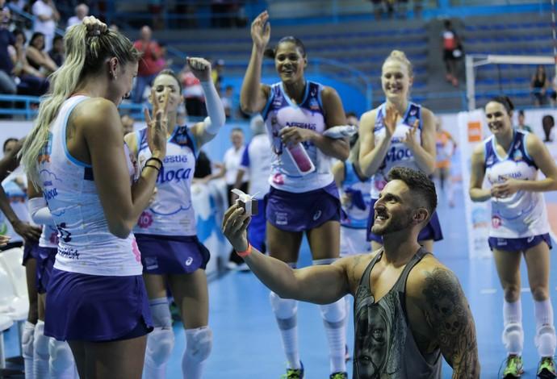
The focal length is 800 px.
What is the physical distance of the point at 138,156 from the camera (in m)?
4.39

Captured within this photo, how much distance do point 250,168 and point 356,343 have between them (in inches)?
277

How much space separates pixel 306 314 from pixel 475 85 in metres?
15.5

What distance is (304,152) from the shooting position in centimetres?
476

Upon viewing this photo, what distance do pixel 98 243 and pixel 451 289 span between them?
122 centimetres

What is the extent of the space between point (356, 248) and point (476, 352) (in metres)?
4.16

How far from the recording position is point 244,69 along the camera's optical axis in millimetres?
21312

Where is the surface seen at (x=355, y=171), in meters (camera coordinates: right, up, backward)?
(0.65, 0.15, -6.74)

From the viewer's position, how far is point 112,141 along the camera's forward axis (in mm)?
2613

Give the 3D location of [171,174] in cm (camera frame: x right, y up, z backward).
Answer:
(-58, 8, -437)

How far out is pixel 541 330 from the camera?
16.3 feet

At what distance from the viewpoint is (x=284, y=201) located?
485 centimetres

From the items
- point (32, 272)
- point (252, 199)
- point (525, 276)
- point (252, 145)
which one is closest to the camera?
point (252, 199)

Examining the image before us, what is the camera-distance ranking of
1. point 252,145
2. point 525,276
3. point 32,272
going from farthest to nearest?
point 252,145 > point 525,276 > point 32,272

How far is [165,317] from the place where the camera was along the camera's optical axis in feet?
13.7

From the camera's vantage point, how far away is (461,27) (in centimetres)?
2269

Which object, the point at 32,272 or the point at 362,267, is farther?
the point at 32,272

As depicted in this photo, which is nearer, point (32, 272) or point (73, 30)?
point (73, 30)

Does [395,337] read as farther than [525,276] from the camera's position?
No

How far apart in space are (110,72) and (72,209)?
503 millimetres

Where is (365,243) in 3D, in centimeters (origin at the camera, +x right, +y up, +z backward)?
(74, -46, -684)

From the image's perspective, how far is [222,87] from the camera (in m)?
19.4

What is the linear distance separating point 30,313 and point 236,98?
46.2 feet
